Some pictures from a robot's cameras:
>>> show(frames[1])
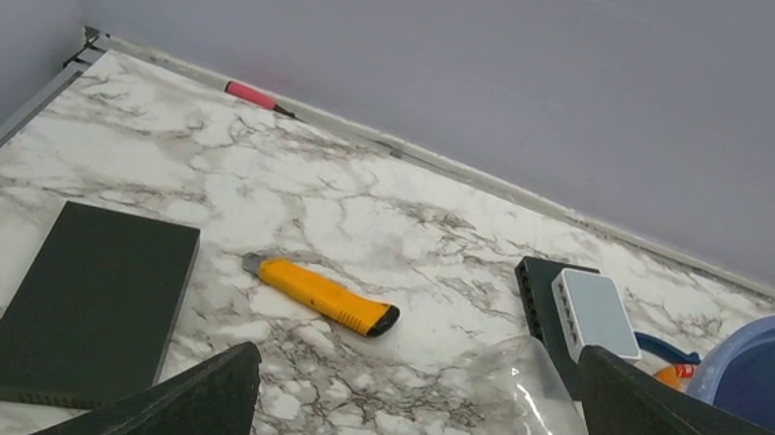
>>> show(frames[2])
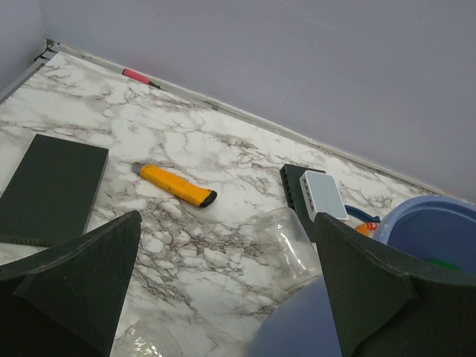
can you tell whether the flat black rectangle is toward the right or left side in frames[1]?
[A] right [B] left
[B]
